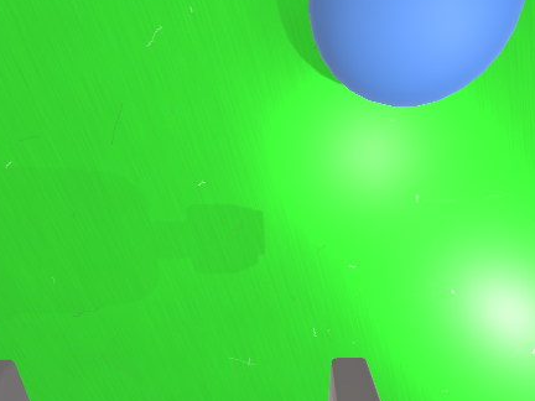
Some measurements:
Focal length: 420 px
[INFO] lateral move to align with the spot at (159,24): left: 20 mm
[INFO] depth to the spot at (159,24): 166 mm
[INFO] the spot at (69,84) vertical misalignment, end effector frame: up: 63 mm
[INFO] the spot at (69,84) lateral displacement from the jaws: left: 59 mm
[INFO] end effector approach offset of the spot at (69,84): 105 mm
